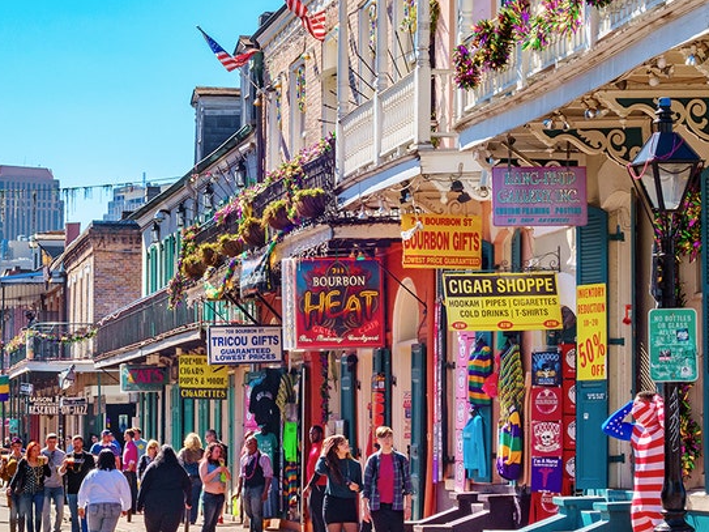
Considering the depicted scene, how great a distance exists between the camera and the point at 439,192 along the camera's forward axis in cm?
2107

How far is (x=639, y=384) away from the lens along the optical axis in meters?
16.9

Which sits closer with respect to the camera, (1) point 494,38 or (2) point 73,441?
(1) point 494,38

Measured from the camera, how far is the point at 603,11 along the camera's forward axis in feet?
45.8

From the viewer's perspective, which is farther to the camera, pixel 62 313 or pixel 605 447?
pixel 62 313

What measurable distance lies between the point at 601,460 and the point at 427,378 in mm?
5650

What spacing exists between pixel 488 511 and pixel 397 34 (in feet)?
22.9

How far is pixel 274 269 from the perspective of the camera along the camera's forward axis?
27.3 m

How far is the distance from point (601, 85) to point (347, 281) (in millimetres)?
11147

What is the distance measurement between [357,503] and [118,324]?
92.1 ft

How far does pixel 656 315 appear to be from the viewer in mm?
11614

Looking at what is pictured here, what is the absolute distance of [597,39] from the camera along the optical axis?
13.9 meters

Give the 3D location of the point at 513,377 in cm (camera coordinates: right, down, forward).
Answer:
(164, 114, 1969)

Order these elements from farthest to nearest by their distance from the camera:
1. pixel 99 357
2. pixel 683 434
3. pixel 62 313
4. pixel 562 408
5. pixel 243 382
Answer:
pixel 62 313 → pixel 99 357 → pixel 243 382 → pixel 562 408 → pixel 683 434

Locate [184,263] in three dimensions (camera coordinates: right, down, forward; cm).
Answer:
(-302, -5, 3389)

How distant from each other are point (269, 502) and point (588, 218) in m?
14.1

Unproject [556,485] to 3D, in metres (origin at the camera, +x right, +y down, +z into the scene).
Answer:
(1.99, 2.16, 18.82)

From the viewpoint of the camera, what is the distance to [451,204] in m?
21.7

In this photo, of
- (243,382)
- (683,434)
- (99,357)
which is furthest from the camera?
(99,357)

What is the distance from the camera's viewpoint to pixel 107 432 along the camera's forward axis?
114 feet

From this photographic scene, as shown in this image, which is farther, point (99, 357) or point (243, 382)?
point (99, 357)

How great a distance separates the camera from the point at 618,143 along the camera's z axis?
1642cm

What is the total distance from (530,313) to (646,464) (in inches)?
161
